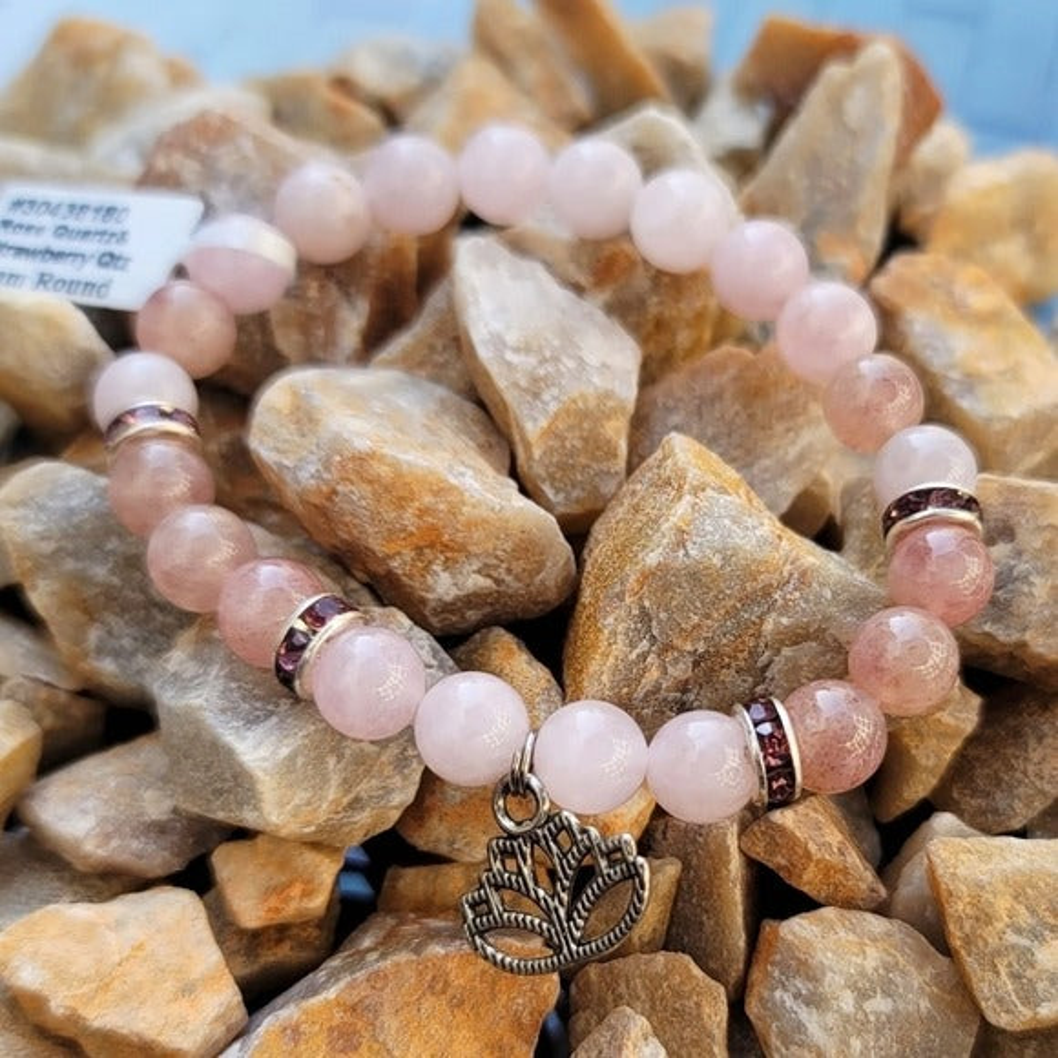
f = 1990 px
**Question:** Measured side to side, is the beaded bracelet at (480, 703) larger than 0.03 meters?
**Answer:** yes

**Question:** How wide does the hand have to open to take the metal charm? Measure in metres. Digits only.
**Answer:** 0.013

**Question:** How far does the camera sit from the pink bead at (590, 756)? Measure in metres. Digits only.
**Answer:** 0.140

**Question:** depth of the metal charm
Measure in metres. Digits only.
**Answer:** 0.140

